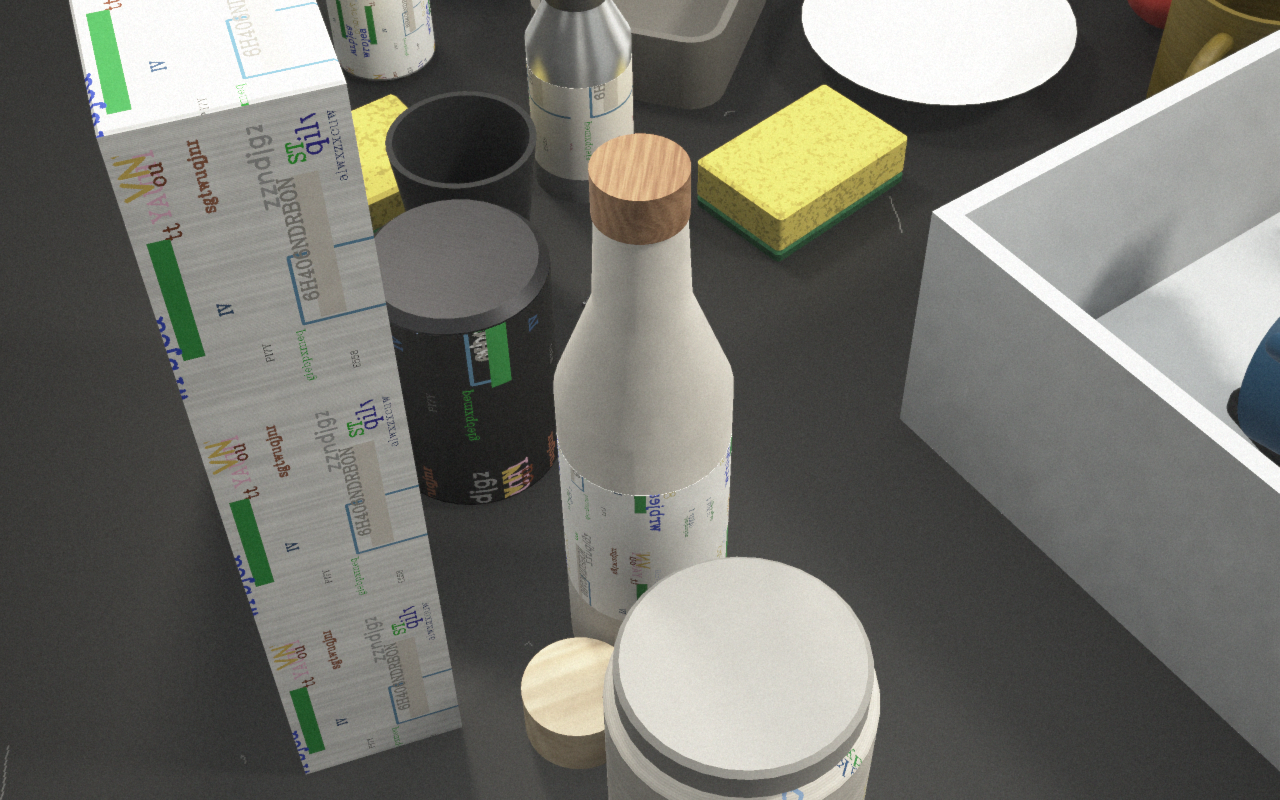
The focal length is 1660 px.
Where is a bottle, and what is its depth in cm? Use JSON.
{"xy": [640, 395], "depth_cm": 52.3}
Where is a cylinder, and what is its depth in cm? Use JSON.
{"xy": [567, 702], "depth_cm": 60.3}
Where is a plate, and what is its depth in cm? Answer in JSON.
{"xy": [943, 45], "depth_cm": 89.3}
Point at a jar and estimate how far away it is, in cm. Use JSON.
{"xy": [740, 689], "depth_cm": 51.2}
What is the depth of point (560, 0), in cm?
74.4
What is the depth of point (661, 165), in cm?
48.4
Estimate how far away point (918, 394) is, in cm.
70.1
